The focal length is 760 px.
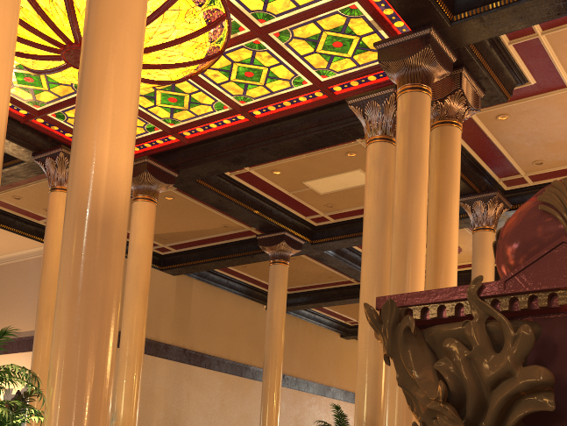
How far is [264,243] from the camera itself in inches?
562

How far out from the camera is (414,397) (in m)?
0.86

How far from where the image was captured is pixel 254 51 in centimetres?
939

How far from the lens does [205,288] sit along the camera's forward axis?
1810 centimetres

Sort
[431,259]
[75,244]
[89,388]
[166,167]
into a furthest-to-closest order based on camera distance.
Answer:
[166,167] > [431,259] > [75,244] > [89,388]

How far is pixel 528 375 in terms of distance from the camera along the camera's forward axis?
0.76 metres

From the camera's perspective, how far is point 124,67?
4.69 metres

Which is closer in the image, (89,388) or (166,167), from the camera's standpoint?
(89,388)

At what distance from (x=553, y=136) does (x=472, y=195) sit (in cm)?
162

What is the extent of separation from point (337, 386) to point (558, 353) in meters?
22.0

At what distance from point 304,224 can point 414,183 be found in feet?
21.9

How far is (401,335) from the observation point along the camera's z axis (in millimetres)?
862

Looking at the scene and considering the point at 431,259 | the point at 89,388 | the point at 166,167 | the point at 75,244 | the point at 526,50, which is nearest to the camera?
the point at 89,388

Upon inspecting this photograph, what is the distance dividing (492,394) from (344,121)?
9.60m

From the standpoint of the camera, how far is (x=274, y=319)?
13.8m

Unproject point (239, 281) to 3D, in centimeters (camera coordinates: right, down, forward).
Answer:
(-104, 164, 1848)

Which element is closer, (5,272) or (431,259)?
(431,259)

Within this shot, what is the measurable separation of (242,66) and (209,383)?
980 cm

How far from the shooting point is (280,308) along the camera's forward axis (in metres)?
13.8

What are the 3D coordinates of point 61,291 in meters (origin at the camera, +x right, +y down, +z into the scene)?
(-1.21, 0.43, 4.23)

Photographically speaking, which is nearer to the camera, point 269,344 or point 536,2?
point 536,2

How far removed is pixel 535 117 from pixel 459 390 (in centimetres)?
1019

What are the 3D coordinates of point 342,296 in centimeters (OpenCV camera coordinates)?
(145, 200, 1854)
